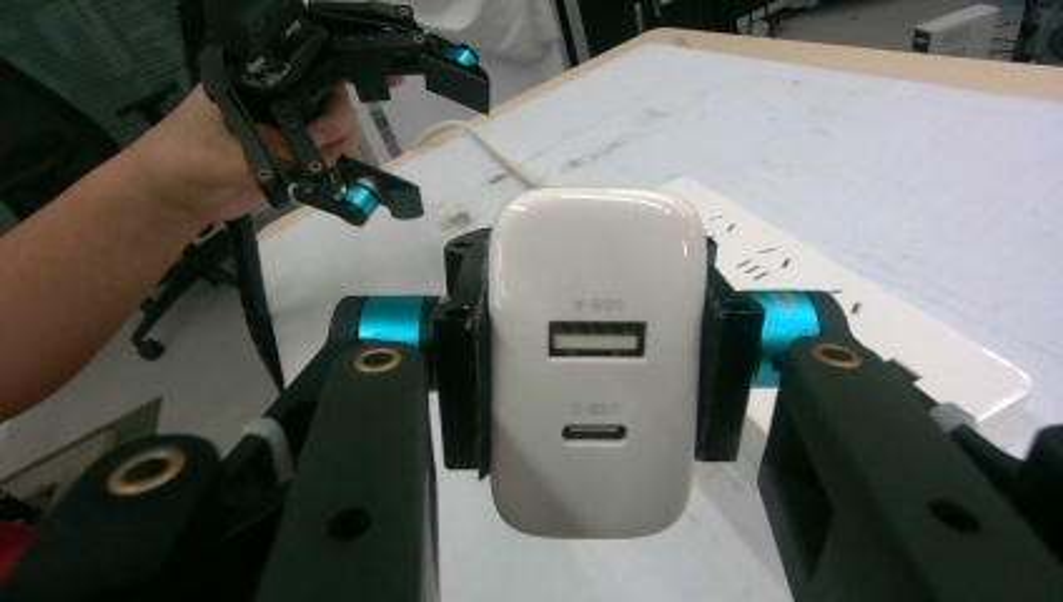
Please report the distance between the lens and the white USB charger at (x=595, y=354). A rough figure will do. Write numbers in words.
=> Nine centimetres.
What's the real length of the white USB charger at (x=595, y=354), longest dimension? A rough figure will do. Write numbers in words.
=> Six centimetres.
For my lab report, what is the width of the white USB charger at (x=595, y=354)? A rough figure will do. Write numbers in words.
=> Three centimetres.
